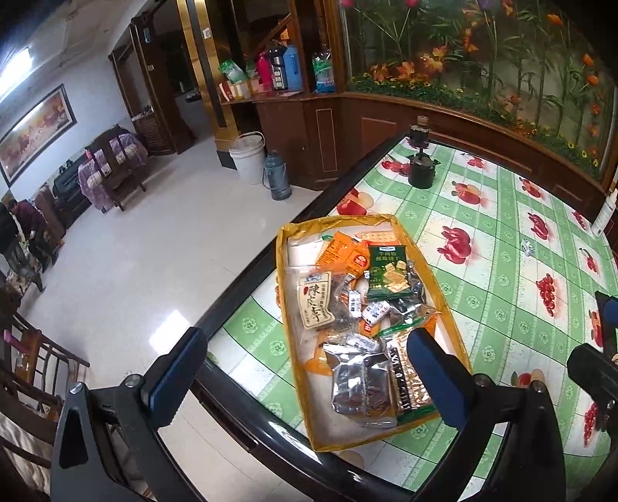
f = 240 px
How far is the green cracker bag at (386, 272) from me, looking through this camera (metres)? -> 0.271 metres
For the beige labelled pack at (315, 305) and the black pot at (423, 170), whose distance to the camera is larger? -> the black pot
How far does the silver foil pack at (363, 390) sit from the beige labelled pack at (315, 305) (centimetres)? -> 10.5 centimetres
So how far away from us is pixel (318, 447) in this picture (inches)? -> 6.8 inches
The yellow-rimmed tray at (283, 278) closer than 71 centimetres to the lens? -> yes
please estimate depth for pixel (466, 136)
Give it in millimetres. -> 956 millimetres
